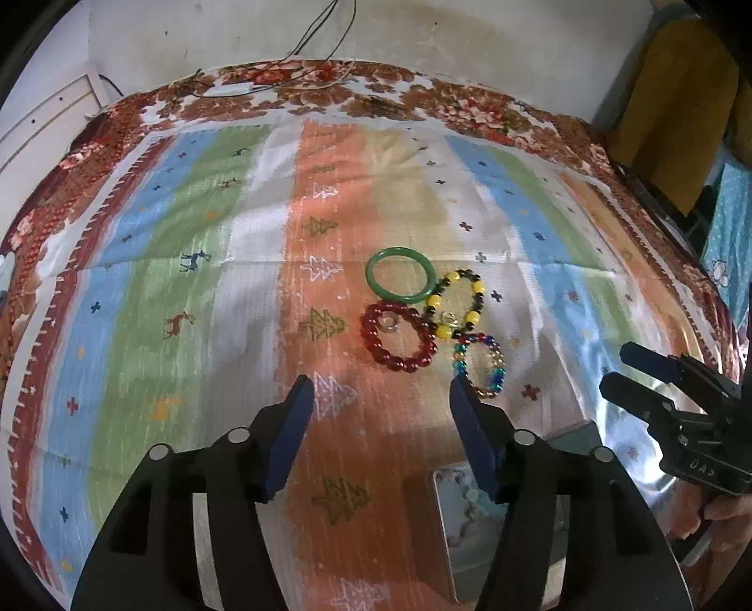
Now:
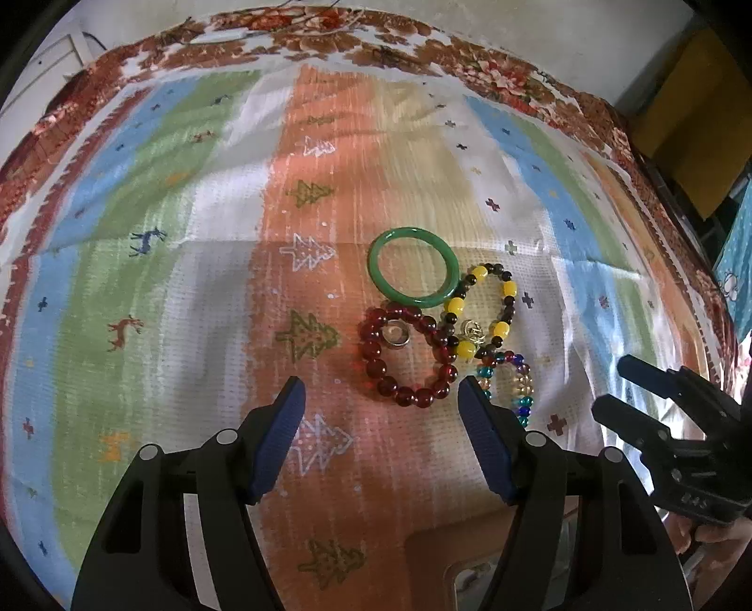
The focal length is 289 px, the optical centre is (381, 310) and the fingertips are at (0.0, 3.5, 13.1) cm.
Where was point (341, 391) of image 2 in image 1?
[348, 360]
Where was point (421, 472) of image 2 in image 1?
[412, 419]
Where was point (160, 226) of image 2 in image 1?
[205, 250]
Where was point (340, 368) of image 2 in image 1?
[347, 345]
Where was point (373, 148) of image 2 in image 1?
[367, 189]
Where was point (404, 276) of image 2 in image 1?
[394, 282]
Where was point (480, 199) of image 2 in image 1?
[454, 222]
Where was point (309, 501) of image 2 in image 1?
[323, 442]
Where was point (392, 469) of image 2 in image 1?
[389, 416]
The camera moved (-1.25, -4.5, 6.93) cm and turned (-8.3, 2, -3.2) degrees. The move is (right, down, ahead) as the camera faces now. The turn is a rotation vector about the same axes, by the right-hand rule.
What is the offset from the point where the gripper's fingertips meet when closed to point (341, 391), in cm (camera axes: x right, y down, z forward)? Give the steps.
In image 1: (348, 360)
Lens distortion: small
Without the rotation = (348, 360) rotated by (8.3, -2, 3.2) degrees = (337, 316)
Disparity in y = 316 − 391 = -75 px
Pixels from centre = 316 − 310 = 6 px
Depth = (focal length × move down − pixels from centre × move ahead) ÷ disparity = (289 × (-4.5) − 6 × 6.93) ÷ (-75) = (-1300.5 − 41.58) ÷ (-75) = -1342.08 ÷ (-75) = 17.9 cm
Right of the camera ≈ -2.5 cm
Down from the camera ≈ 5.2 cm
Offset = (right, down, depth) − fingertips = (-2.5, 5.2, 17.9) − (0.0, 3.5, 13.1) = (-2.5, 1.7, 4.8) cm
If I closed now, would that point be between the fingertips? no
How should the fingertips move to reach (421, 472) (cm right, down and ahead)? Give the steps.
In image 1: (412, 419)
Lens distortion: too large to triangulate
Estimated depth ≈ 16.2 cm
Right of the camera ≈ 2.6 cm
Down from the camera ≈ 10.3 cm
Offset = (right, down, depth) − fingertips = (2.6, 10.3, 16.2) − (0.0, 3.5, 13.1) = (2.6, 6.8, 3.1) cm
If I closed now, would that point be between the fingertips? no
